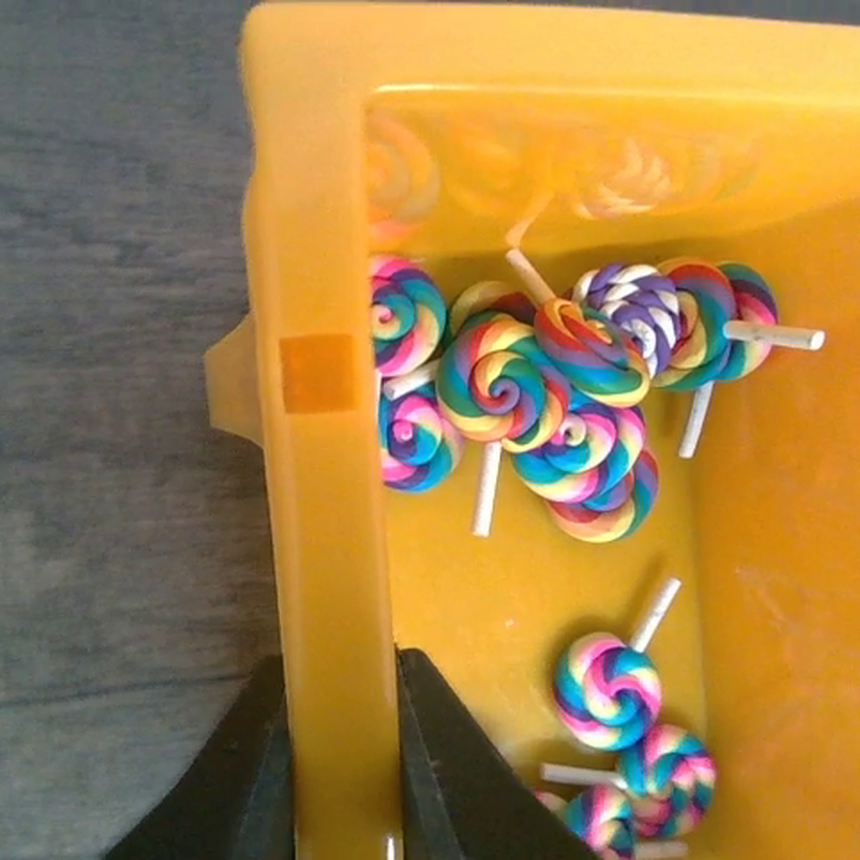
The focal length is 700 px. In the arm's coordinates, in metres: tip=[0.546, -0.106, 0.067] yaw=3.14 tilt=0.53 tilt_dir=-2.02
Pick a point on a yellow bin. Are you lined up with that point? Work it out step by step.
Yellow bin: at (635, 135)
Where the gripper would land: (346, 691)
Gap right in the image ≈ 0.037 m
Gap up in the image ≈ 0.073 m
Image right, in the arm's axes = (cos(yaw), sin(yaw)) = (cos(3.14), sin(3.14)) = (-1.000, 0.002)
Image up, in the arm's axes = (-sin(yaw), cos(yaw)) = (-0.002, -1.000)
Move = gap right × image right + gap up × image up = 0.037 × (-1.000, 0.002) + 0.073 × (-0.002, -1.000) = (-0.037, -0.073) m
Goal = tip + move = (0.546, -0.106) + (-0.037, -0.073) = (0.509, -0.179) m
Distance to move = √((-0.037)² + (-0.073)²) = 0.082 m
Lined up (within 0.02 m)? 0.082 ≥ 0.02, so no
